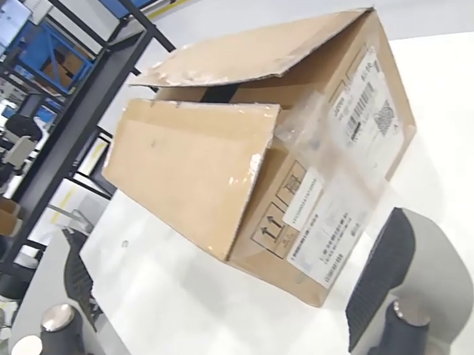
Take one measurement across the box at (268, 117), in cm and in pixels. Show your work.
True size ~ 21.7 cm
Edges: (200, 246), (323, 16)
Size in pixels = sqrt((323 - 200)**2 + (246 - 16)**2) = 261 px
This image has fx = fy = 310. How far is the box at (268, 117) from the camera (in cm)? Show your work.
Distance = focal length * true size / size in pixels = 310 * 21.7 / 261 = 25.8 cm
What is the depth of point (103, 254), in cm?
69.5
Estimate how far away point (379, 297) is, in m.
0.080
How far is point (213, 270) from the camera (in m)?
0.464
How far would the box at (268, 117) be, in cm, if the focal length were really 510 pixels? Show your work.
Distance = focal length * true size / size in pixels = 510 * 21.7 / 261 = 42.4 cm
